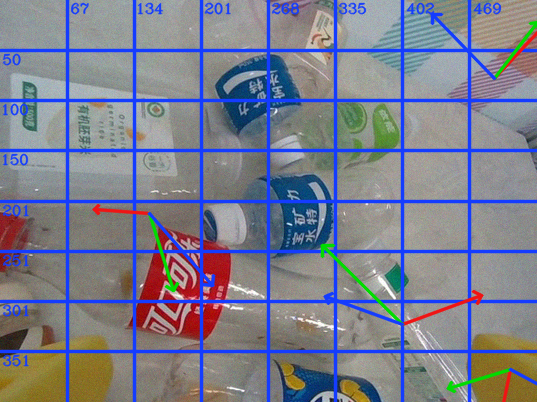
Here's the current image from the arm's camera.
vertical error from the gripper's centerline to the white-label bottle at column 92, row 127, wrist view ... Up by 0.029 m
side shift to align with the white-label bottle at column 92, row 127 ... Left by 0.116 m
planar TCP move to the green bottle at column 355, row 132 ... Right by 0.063 m and up by 0.001 m
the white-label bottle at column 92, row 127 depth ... 0.212 m
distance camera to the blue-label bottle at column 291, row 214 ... 0.248 m
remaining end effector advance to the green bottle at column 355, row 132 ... 0.260 m
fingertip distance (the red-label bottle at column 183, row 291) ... 0.117 m
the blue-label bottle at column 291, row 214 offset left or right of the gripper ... Right by 0.004 m
